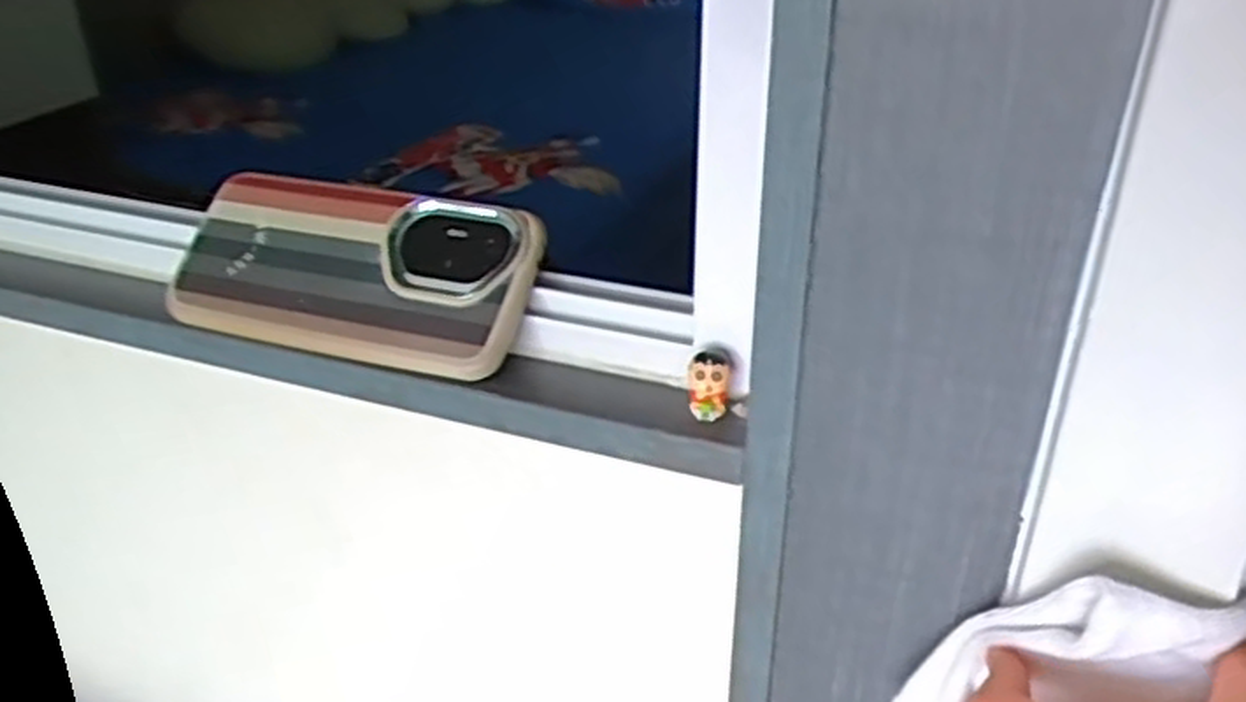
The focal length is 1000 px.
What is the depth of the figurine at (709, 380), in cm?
38.3
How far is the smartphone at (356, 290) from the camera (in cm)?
43.8
